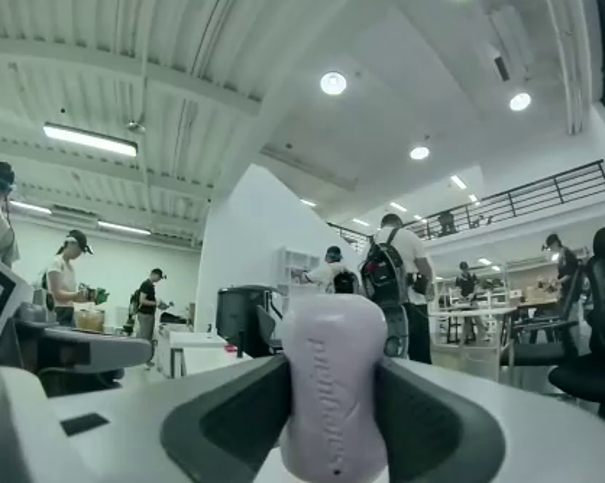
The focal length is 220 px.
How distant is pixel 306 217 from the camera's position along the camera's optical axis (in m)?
4.46

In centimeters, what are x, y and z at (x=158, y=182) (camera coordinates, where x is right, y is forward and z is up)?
(-204.9, 285.1, 82.1)

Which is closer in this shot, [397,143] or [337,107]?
[337,107]

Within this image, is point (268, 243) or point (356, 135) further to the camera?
point (356, 135)

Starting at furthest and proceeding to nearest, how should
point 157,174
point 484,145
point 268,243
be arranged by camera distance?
point 484,145, point 268,243, point 157,174

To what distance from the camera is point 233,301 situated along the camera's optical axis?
2.35m

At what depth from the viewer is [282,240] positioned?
12.805ft

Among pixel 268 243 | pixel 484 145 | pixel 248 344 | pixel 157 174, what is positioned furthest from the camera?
pixel 484 145

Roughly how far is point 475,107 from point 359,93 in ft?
9.31

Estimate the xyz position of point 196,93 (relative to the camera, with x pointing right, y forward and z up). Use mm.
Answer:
(-872, 1501, 1158)

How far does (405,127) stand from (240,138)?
4.72 meters

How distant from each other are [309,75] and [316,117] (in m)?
4.17

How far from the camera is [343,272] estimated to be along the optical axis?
2280 millimetres

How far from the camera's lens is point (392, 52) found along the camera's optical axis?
10.420 ft

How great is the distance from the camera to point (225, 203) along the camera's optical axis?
311.4cm

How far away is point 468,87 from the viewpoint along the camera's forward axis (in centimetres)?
330.2

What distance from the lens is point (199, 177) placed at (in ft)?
9.71

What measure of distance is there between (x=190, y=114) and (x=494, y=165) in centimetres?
667.6

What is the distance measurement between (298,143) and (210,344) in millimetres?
5563

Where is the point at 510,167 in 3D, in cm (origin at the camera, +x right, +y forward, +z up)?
(523.7, 395.2, 200.7)

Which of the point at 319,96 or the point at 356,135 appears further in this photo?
the point at 356,135

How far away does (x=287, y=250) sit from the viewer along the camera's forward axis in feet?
12.64

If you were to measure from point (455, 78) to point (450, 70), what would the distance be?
25.1 centimetres
